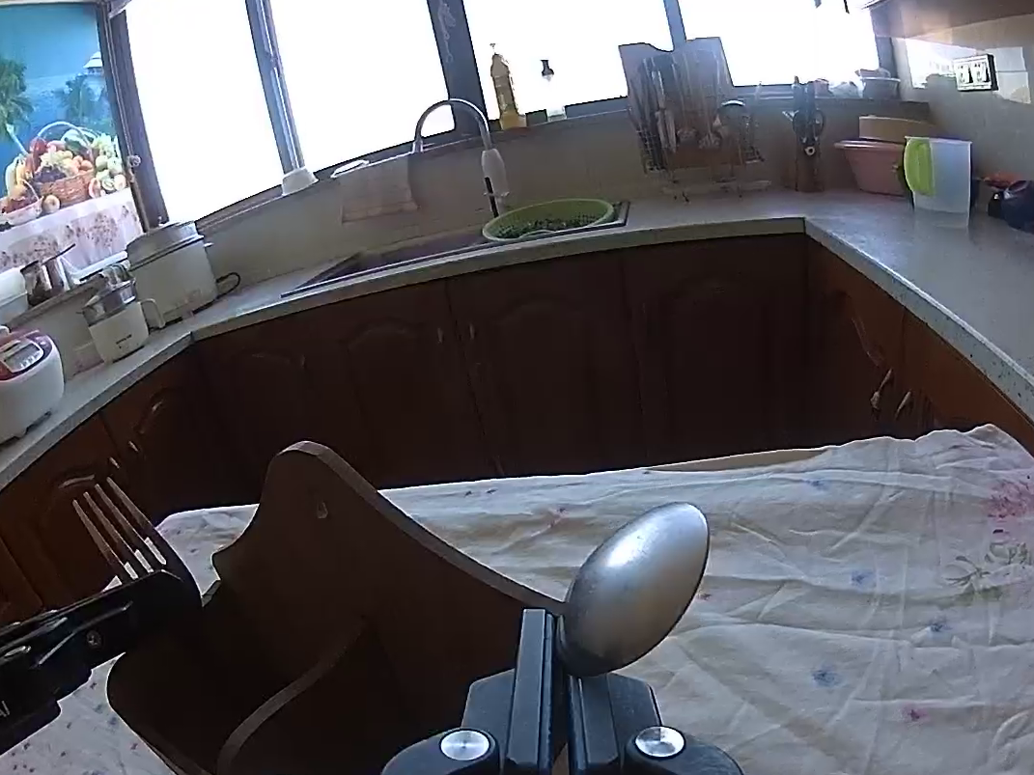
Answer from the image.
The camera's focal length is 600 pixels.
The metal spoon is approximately 20 mm in width.
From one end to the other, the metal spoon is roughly 38 mm.
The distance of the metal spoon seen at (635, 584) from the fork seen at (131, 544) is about 165 mm.
